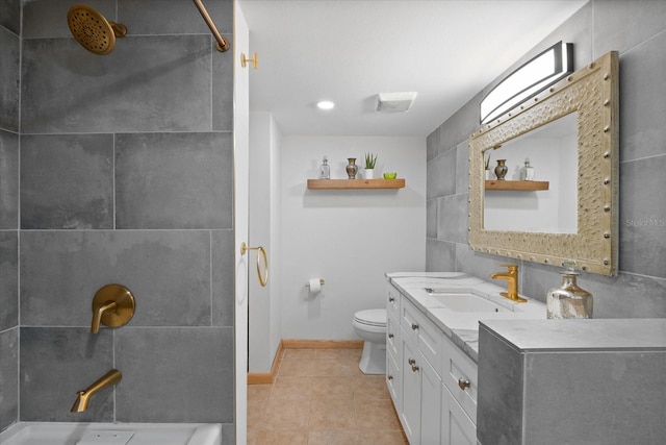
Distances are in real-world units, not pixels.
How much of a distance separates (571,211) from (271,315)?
2.29m

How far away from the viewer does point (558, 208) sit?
1.57m

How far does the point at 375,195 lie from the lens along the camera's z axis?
11.8ft

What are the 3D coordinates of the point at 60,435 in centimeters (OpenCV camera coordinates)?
(-105, 82, 129)

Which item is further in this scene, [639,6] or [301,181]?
[301,181]

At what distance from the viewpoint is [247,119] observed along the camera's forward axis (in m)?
1.63

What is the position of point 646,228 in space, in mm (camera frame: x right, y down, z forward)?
(1045, 21, 1117)

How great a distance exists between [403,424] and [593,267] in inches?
56.5

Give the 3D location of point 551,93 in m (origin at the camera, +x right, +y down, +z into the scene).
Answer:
(1.03, -0.61, 1.59)

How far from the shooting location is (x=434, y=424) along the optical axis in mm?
1540

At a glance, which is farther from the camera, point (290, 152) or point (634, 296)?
point (290, 152)

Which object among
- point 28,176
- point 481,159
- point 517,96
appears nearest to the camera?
point 28,176

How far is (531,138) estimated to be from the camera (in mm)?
1787

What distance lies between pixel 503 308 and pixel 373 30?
5.03ft

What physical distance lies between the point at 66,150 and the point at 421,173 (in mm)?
3044

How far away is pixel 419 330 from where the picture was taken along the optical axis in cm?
175

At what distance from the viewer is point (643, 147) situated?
113 cm

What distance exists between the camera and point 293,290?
355 cm

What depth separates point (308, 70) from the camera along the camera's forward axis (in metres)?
2.02

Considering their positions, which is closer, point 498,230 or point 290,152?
point 498,230

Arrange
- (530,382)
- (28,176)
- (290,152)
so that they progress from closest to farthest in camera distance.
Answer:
1. (530,382)
2. (28,176)
3. (290,152)

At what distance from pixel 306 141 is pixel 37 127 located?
8.06ft

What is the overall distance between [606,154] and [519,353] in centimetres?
115
